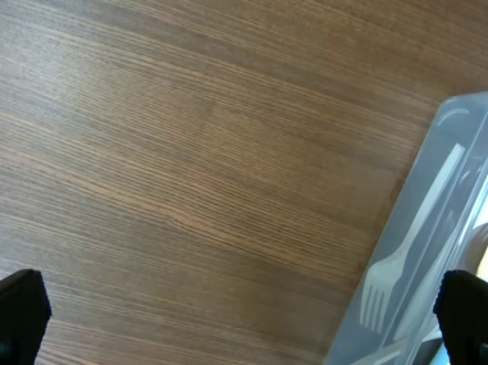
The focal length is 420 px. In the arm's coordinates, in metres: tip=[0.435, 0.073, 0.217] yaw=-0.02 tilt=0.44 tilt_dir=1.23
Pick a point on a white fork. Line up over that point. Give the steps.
White fork: at (383, 274)
Where the gripper would land: (203, 174)
Offset right in the image ~ 0.151 m
Offset up in the image ~ -0.086 m
Image right, in the arm's axes = (cos(yaw), sin(yaw)) = (cos(-0.02), sin(-0.02)) = (1.000, -0.020)
Image up, in the arm's axes = (-sin(yaw), cos(yaw)) = (0.020, 1.000)
Move = offset right * image right + offset up * image up = 0.151 * (1.000, -0.020) + (-0.086) * (0.020, 1.000) = (0.149, -0.089) m
Goal = tip + move = (0.435, 0.073) + (0.149, -0.089) = (0.584, -0.016) m
Length of the move = sqrt(0.149**2 + (-0.089)**2) = 0.174 m
Lined up before the move (within 0.02 m)? 0.174 >= 0.02, so no
